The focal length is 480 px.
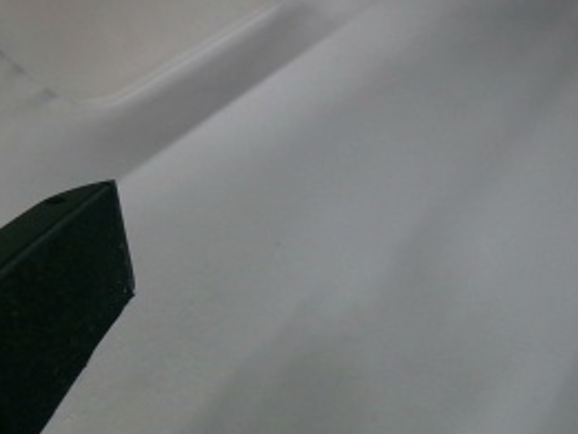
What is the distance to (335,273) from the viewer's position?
16.1 centimetres

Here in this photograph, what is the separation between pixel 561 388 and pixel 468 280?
42mm

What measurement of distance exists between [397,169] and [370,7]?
0.110m

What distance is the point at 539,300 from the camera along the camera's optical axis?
0.498 ft

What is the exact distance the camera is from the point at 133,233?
0.570ft

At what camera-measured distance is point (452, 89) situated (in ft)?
0.692

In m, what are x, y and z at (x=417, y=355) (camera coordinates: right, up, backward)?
(0.039, -0.042, -0.144)

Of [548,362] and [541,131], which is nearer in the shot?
[548,362]

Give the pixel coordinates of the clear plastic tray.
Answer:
[116,12]

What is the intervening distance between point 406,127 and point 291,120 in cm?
4.8

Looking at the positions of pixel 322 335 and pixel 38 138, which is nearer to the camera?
pixel 322 335

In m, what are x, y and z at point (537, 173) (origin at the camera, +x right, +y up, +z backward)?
(0.098, 0.017, -0.182)

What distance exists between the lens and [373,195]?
0.178m

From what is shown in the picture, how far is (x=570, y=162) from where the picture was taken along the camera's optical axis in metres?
0.185

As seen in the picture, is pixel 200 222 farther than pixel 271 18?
No

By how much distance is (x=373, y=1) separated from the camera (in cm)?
25.0

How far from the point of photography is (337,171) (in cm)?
18.6
